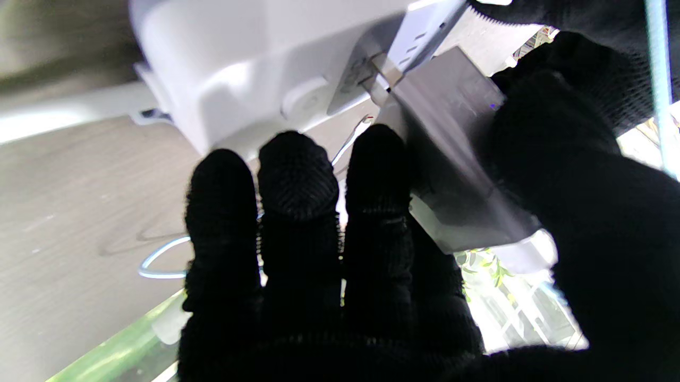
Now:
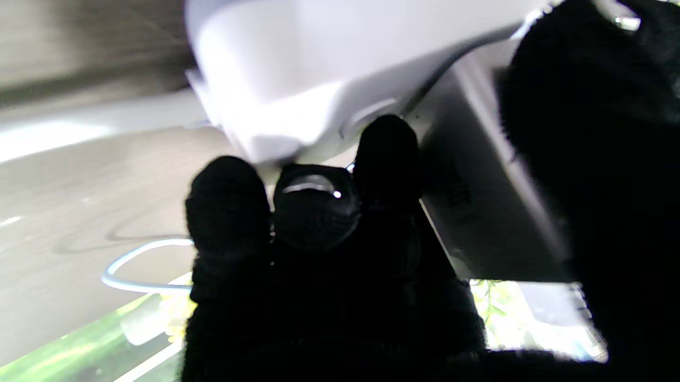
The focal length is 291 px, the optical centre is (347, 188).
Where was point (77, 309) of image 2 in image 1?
[111, 311]
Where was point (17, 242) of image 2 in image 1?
[53, 240]
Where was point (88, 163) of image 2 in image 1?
[101, 161]
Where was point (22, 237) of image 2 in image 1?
[56, 235]
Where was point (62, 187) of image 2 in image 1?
[84, 185]
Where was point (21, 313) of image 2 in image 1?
[63, 315]
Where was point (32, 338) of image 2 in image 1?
[75, 344]
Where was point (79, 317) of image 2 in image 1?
[114, 320]
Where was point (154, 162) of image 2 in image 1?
[156, 156]
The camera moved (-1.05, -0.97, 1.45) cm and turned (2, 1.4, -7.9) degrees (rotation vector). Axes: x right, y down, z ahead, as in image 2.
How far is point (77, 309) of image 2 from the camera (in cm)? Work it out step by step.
Same point in image 1: (111, 311)
Lens distortion: small
With the camera's turn undone = (111, 311) rotated by (-2, -1.4, 7.9) degrees = (80, 290)
Shift in y = 290 - 309 = -19 px
Pixels from centre = 290 - 188 = 102 px
Depth = (focal length * move down - pixels from centre * move ahead) / shift = (291 * (-0.97) - 102 * 1.45) / (-19) = (-282.27 - 147.9) / (-19) = -430.17 / (-19) = 22.6 cm
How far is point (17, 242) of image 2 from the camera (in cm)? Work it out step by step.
Same point in image 1: (53, 240)
Lens distortion: too large to triangulate
Depth by eye: about 9.2 cm
